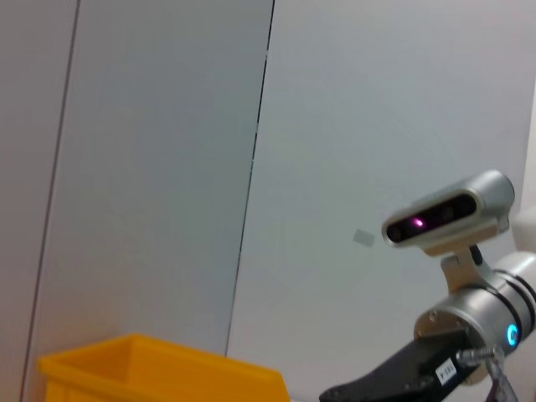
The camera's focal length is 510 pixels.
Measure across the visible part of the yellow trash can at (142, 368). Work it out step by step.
Physical size ≈ 22.0 cm
Opposite edges: (38, 368), (268, 368)
Apparent size = 268 − 38 = 230 px
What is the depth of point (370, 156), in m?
0.782
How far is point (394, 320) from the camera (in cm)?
75.6
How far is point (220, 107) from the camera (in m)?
0.730
